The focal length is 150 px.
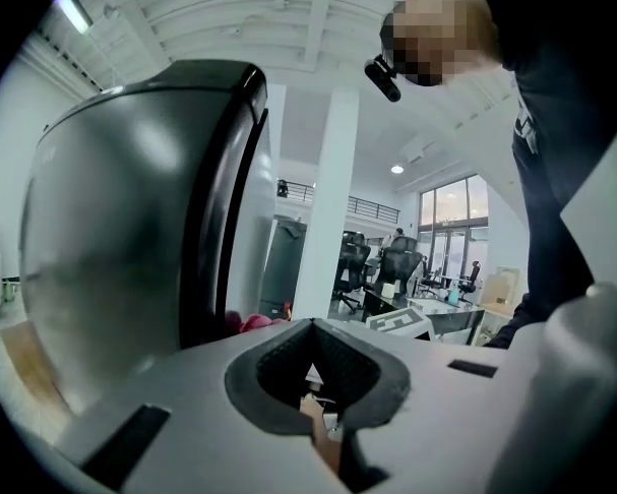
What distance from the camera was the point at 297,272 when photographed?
1.360m

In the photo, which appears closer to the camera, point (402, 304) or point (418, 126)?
point (402, 304)

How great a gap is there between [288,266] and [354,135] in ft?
3.889

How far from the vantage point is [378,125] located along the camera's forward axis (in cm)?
395.9

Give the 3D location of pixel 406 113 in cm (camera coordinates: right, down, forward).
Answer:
(289.7, -396.5, 319.3)

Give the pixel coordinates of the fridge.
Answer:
[113, 242]

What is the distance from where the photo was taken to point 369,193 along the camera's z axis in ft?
22.666

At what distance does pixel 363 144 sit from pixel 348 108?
17.015ft

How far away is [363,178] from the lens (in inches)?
266.05

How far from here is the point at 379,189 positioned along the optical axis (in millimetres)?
6922

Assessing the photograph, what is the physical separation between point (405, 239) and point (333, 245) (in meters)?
1.110

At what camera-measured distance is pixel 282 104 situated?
221.5cm

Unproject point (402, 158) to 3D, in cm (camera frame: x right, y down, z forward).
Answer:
(362.7, -344.7, 490.9)

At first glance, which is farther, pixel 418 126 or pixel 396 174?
pixel 396 174

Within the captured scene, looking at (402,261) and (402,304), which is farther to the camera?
(402,261)

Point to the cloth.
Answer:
[255,321]

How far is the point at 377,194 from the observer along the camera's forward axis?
693.3 cm

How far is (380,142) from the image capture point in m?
4.622

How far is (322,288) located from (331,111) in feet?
4.234
